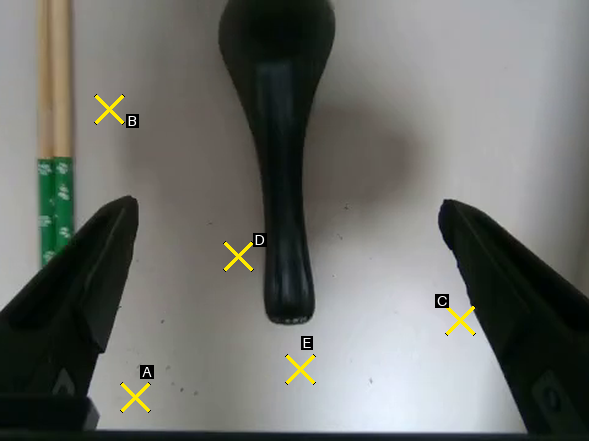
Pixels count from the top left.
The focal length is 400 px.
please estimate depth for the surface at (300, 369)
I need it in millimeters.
193 millimetres
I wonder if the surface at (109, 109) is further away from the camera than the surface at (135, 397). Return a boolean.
false
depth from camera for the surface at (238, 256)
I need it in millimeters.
181 millimetres
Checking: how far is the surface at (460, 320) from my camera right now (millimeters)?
189 millimetres
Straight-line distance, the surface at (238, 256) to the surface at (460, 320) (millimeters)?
106 millimetres
